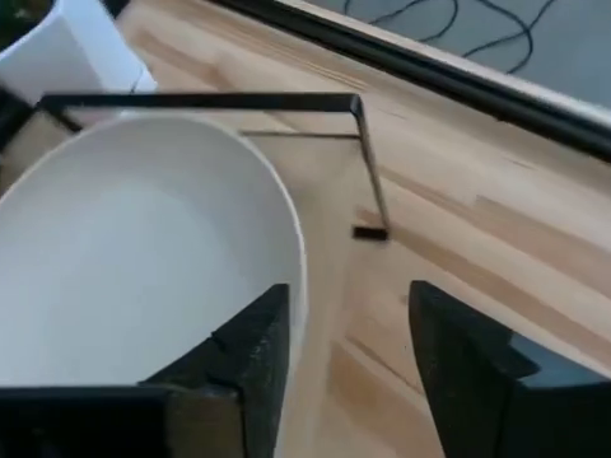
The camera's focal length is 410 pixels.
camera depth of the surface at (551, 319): 0.30 m
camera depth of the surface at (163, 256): 0.21 m
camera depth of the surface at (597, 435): 0.04 m
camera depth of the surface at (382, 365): 0.32 m
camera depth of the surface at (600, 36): 1.18 m
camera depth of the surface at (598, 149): 0.32 m
